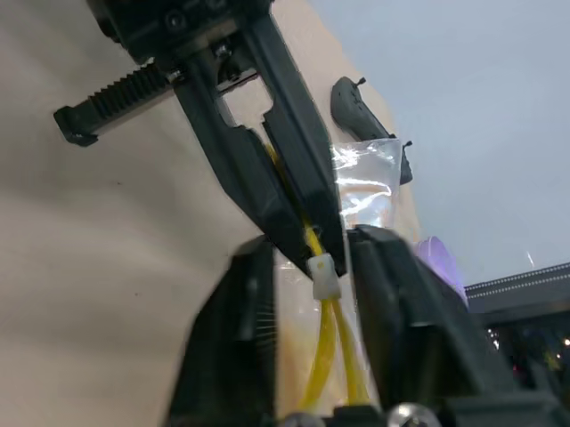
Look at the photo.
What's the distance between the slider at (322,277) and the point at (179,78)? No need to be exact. 8 cm
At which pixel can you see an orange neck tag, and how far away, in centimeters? This photo doesn't show any orange neck tag.
